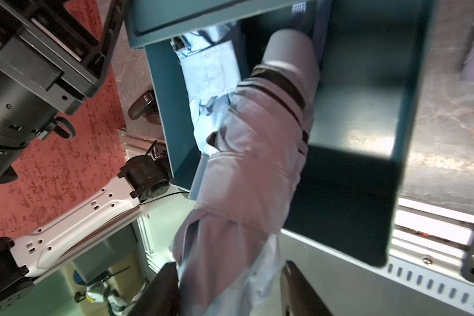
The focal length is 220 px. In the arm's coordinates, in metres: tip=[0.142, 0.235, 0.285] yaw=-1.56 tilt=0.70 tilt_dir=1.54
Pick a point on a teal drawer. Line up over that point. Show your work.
Teal drawer: at (344, 204)
Where the gripper would land: (227, 275)
Offset right in the picture ~ 0.022 m
Offset up in the picture ~ -0.017 m (measured in the arm's xy plane; from this camera angle, the point appears above the landing spot)
Picture right, in the arm's axes = (cos(yaw), sin(yaw)) = (cos(-1.56), sin(-1.56)) = (0.011, -1.000)
Picture up, in the arm's axes = (-sin(yaw), cos(yaw)) = (1.000, 0.011)
Move = offset right * picture right + offset up * picture up = 0.022 * (0.011, -1.000) + (-0.017) * (1.000, 0.011) = (-0.017, -0.022) m
New position = tip + move = (0.142, 0.235) + (-0.017, -0.022) = (0.125, 0.213) m
Distance to move = sqrt((-0.017)**2 + (-0.022)**2) = 0.028 m
Lined up to begin with (within 0.02 m)? 0.028 >= 0.02, so no
